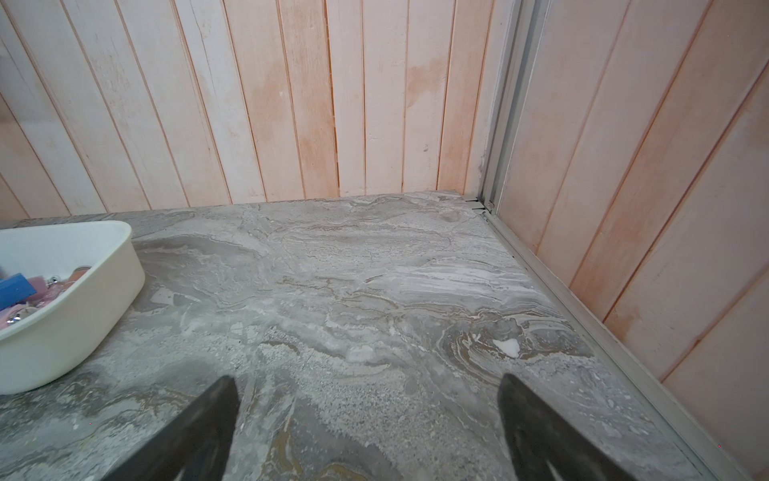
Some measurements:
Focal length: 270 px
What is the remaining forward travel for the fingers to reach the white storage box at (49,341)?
About 3.5 inches.

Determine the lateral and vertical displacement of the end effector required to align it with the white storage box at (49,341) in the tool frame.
Left: 9.9 inches, then down: 2.9 inches.

